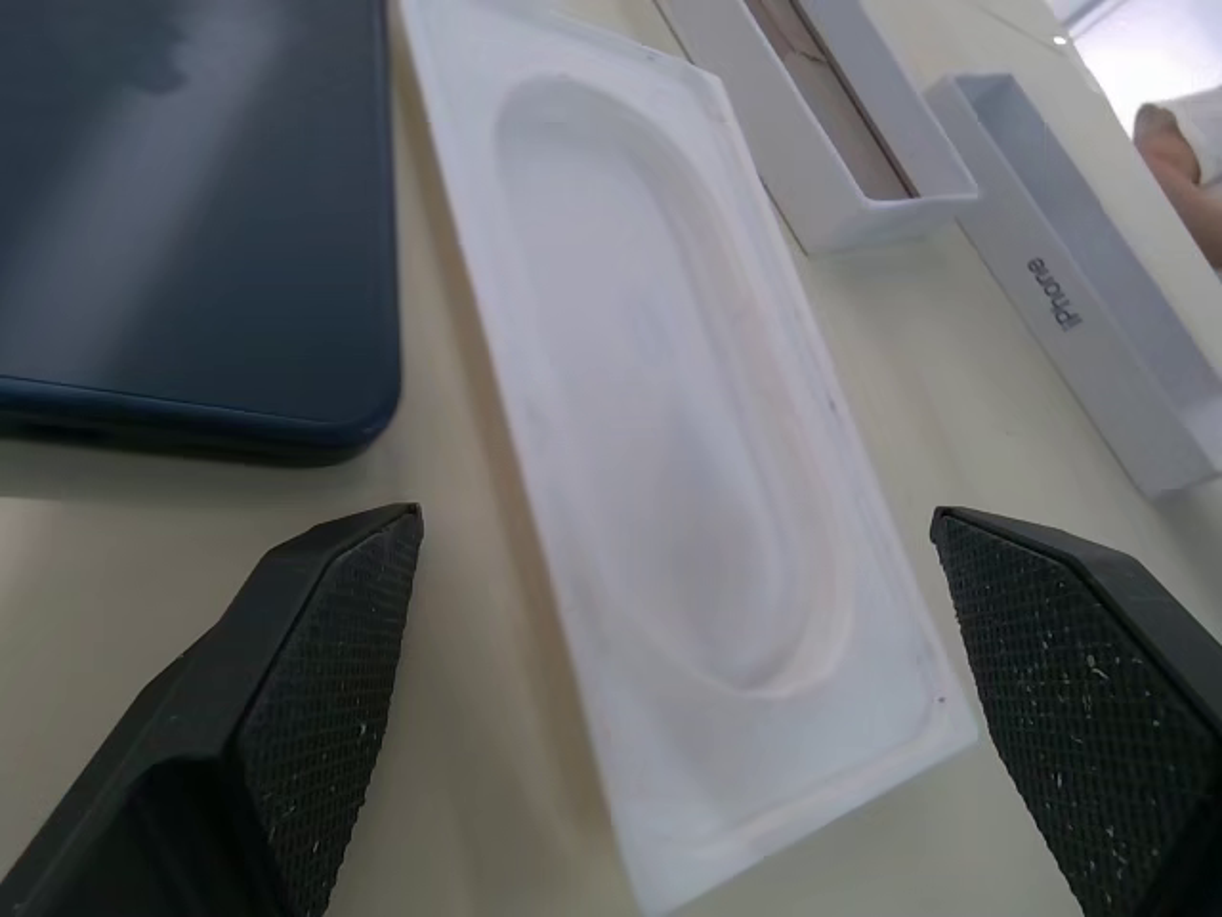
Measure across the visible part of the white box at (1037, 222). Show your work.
Physical span ≈ 18.2 cm
Edge pixels: (943, 83), (1209, 477)
Span in pixels = sqrt((1209 - 943)^2 + (477 - 83)^2) = 475 px
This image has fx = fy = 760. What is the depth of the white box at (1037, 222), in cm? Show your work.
Depth = focal length * physical span / span in pixels = 760 * 18.2 / 475 = 29.1 cm
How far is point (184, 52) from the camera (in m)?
0.104
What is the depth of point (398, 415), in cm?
11.0
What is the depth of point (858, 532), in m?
0.161
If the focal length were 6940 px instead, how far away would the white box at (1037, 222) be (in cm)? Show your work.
Depth = focal length * physical span / span in pixels = 6940 * 18.2 / 475 = 265.9 cm
